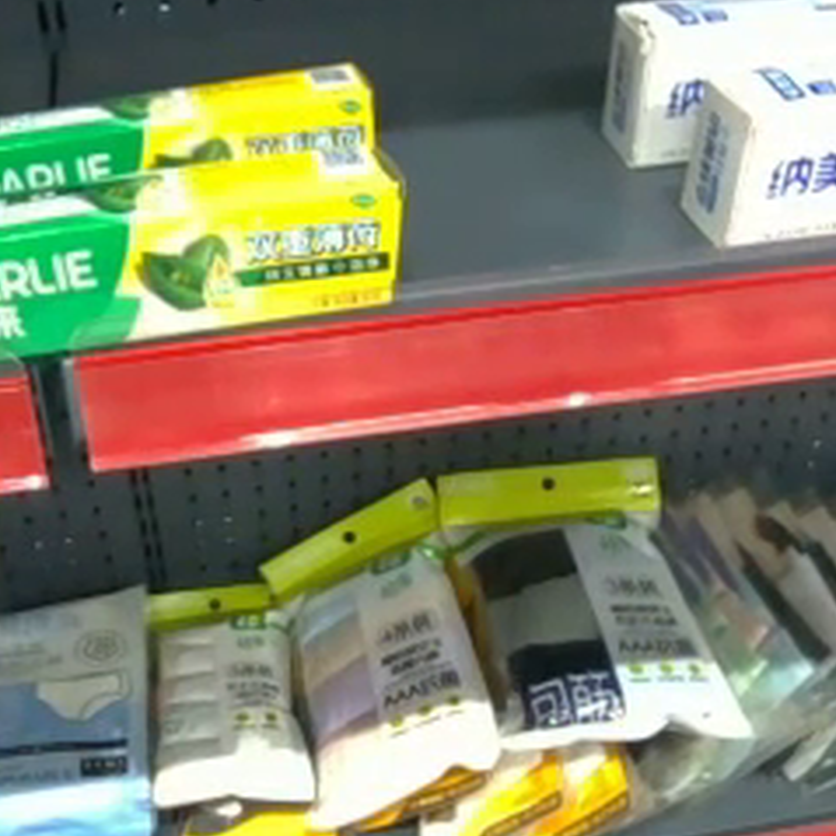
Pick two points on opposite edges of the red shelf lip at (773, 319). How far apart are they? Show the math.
Physical span: about 3.8 cm
Opposite edges: (768, 275), (781, 379)
Apparent span = sqrt((781 - 768)^2 + (379 - 275)^2) = 105 px
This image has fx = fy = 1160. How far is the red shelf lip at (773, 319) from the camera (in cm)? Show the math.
Distance from the camera = focal length * physical span / apparent span = 1160 * 3.8 / 105 = 42.0 cm
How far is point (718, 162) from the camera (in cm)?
41.3
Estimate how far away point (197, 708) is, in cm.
74.7
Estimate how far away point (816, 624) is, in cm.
76.3
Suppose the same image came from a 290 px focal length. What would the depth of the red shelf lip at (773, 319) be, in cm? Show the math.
Distance from the camera = focal length * physical span / apparent span = 290 * 3.8 / 105 = 10.5 cm
